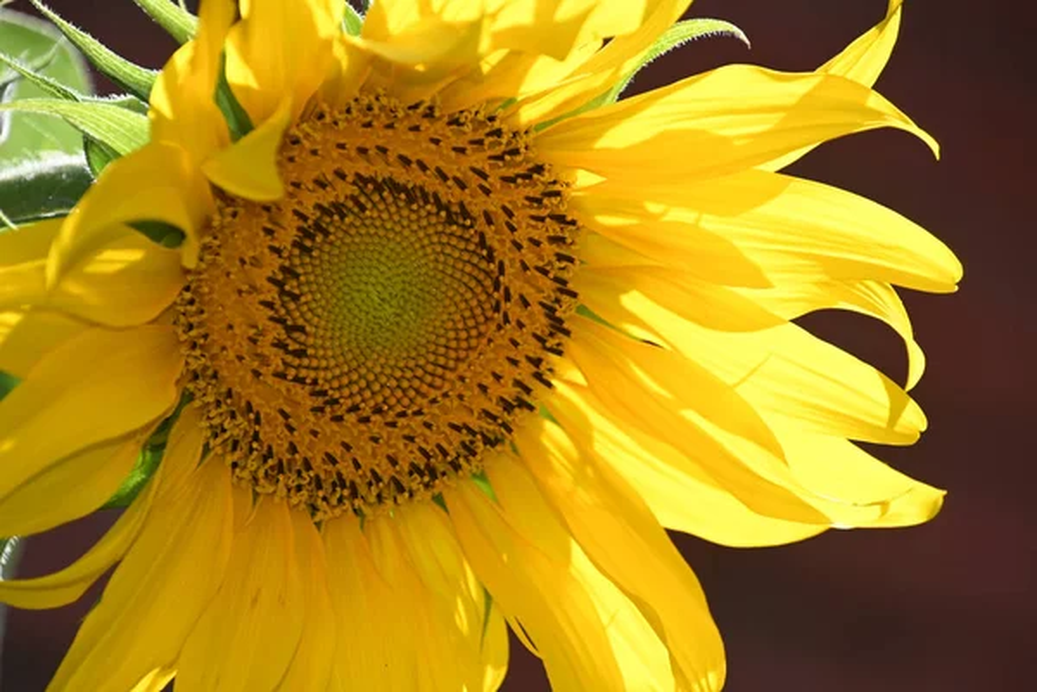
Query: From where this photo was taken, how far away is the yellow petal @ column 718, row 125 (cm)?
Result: approximately 42.4 centimetres
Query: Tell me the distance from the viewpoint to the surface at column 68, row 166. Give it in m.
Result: approximately 0.448 metres
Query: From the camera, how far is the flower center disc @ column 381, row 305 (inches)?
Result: approximately 17.4 inches
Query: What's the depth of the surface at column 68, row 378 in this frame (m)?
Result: approximately 0.403 metres
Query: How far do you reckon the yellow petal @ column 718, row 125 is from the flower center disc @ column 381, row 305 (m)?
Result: approximately 0.074 metres
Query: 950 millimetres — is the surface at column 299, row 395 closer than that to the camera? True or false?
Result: true
